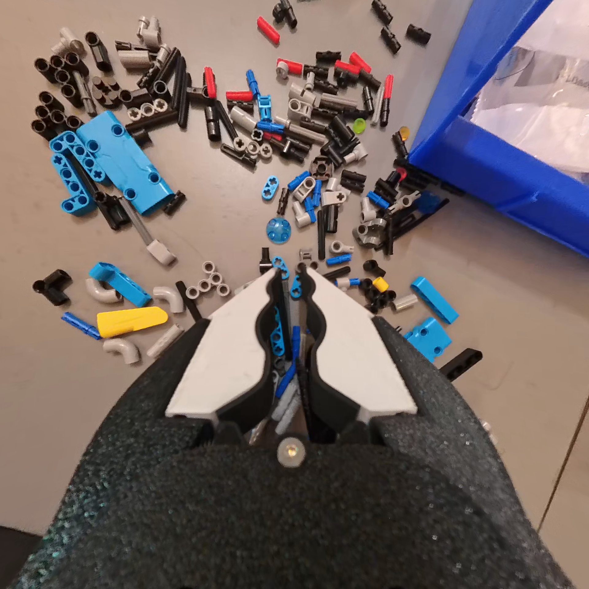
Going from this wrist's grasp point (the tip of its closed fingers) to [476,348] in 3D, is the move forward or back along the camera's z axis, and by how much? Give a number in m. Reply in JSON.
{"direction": "forward", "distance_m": 0.027}

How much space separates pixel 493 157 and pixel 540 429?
20.2 cm

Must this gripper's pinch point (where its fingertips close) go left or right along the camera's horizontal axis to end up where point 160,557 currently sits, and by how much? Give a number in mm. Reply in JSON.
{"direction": "left", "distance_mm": 20}

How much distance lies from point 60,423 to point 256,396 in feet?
0.527

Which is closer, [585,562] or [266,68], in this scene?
[266,68]

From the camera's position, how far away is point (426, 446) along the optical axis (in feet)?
0.184

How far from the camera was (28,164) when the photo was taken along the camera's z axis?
143 mm

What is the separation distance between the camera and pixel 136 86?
0.148 metres

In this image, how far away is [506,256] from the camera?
7.07 inches

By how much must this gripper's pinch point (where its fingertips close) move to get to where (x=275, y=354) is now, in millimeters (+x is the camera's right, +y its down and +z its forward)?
(-11, 53, 5)

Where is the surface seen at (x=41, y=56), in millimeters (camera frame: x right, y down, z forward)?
(-145, -136, 141)

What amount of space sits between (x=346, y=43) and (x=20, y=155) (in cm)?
21.0

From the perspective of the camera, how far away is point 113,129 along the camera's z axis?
0.463 feet

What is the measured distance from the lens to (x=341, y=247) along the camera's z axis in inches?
6.21

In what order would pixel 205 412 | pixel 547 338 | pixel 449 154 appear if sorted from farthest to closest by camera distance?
1. pixel 547 338
2. pixel 449 154
3. pixel 205 412

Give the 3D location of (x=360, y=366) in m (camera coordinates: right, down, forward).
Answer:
(0.020, 0.022, 0.075)

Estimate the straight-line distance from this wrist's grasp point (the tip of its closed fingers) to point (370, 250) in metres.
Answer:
0.057

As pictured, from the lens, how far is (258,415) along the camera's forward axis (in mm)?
74

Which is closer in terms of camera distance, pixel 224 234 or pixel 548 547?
pixel 224 234

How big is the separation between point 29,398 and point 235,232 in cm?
15.7

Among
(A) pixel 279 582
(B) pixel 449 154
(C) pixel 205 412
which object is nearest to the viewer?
(A) pixel 279 582

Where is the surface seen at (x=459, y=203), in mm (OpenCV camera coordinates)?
(117, -64, 174)

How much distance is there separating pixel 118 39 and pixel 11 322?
17.8 cm

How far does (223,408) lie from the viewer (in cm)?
6.4

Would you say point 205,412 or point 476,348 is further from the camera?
point 476,348

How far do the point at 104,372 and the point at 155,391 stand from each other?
0.380 feet

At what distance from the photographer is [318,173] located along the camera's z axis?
6.30 inches
